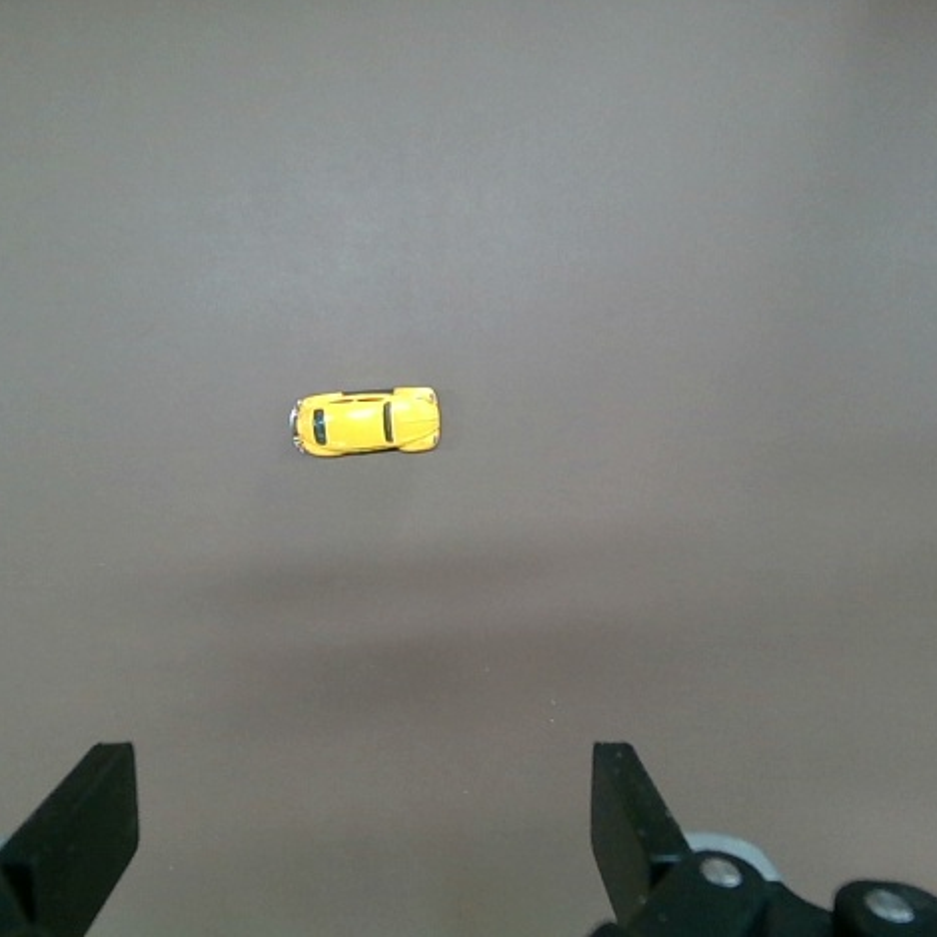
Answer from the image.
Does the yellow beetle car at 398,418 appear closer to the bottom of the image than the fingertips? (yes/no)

No.

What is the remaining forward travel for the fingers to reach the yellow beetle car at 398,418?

The yellow beetle car at 398,418 is 41.0 centimeters ahead.

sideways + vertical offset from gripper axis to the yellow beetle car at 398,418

The gripper should go 0.3 centimeters to the left and 6.1 centimeters up.

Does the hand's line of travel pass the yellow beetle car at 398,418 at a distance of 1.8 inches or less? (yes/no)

no

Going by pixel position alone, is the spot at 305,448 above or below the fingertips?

In the 2D image, the spot at 305,448 is above the fingertips.

